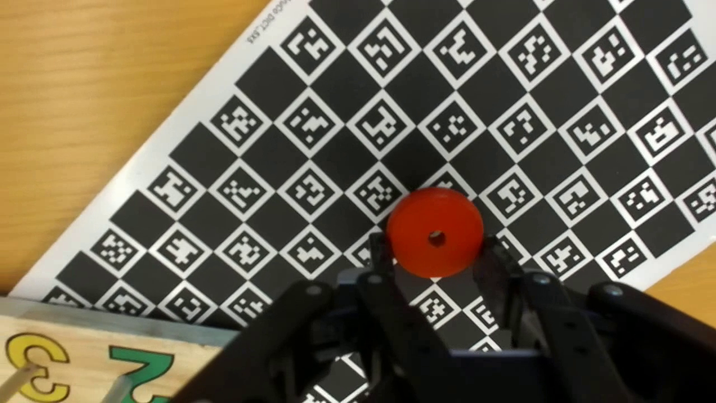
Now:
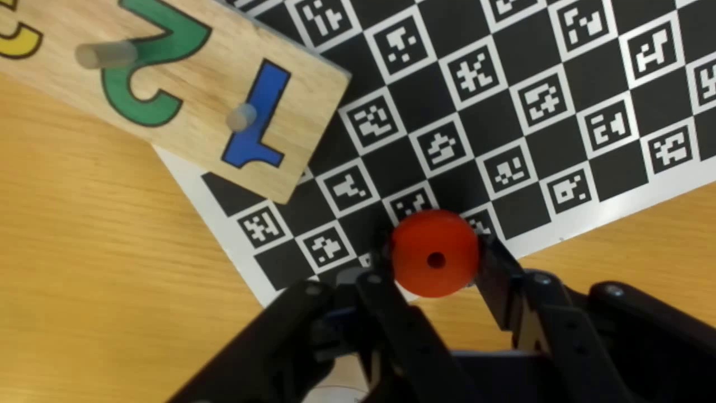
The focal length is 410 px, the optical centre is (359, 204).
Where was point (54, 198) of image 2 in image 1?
out of view
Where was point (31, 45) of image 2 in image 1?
[63, 395]
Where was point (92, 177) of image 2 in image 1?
out of view
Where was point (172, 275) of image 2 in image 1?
out of view
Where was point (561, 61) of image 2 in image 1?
[434, 283]
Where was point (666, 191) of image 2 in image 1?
hidden
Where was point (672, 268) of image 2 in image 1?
hidden
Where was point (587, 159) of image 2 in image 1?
[487, 335]
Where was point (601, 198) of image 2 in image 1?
hidden
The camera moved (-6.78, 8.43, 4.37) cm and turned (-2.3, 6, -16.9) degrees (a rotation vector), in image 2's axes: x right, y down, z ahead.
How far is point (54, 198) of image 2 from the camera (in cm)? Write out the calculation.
Same point in image 1: out of view, so can't triangulate
Depth ≈ 17.6 cm
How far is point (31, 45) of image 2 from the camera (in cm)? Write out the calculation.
Same point in image 1: (63, 395)
Lens distortion: small
Without the rotation = (63, 395) rotated by (2.3, -6, 16.9) degrees = (-48, 285)
Disparity in y = 285 - 45 = 240 px
Pixels from centre = 285 - 204 = 81 px
Depth = (focal length · move down - pixels from centre · move ahead) / disparity = (410 · 8.43 - 81 · 4.37) / 240 = (3456.3 - 353.97) / 240 = 3102.33 / 240 = 12.9 cm
